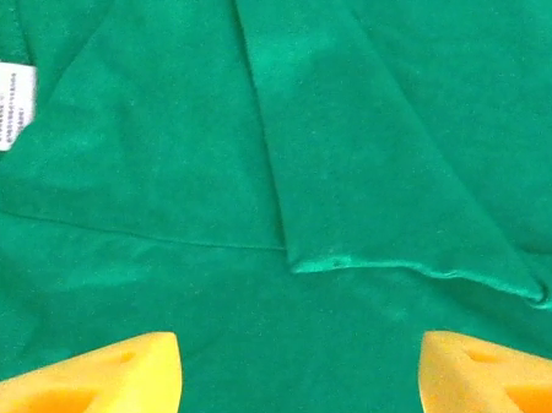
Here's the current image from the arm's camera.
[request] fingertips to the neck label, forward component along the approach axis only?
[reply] Roughly 3.7 in ahead of the tips.
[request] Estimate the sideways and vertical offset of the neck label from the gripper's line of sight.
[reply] Roughly 4.1 in left and 0.8 in up.
